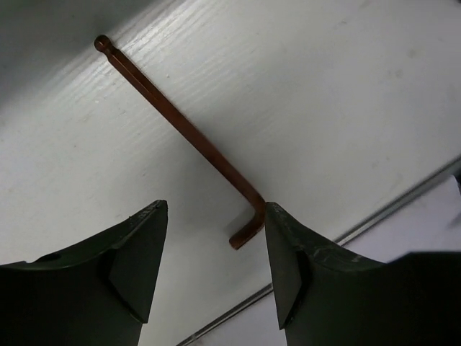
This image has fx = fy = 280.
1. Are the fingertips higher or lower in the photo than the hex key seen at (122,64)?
lower
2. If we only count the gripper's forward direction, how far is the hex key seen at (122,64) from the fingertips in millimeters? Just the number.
82
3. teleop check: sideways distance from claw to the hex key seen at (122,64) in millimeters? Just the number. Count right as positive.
-59
